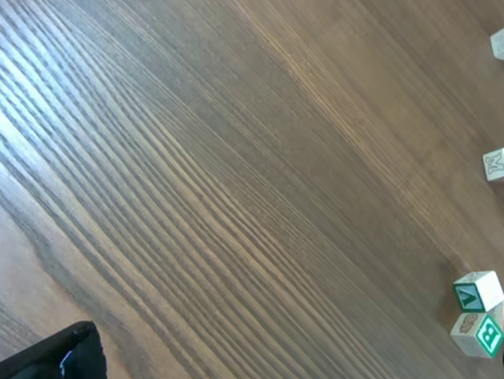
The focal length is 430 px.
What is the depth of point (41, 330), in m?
0.254
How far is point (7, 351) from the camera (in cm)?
24.4
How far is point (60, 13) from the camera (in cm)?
29.8
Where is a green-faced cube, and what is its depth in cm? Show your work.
Position in the image: (476, 289)
Edge pixels: (458, 299), (499, 283)
Span in the image = √((499 - 458)² + (299 - 283)²) = 44 px
Actual span ≈ 4.0 cm
Depth = focal length · actual span / span in the image = 430 · 4.0 / 44 = 39.1 cm
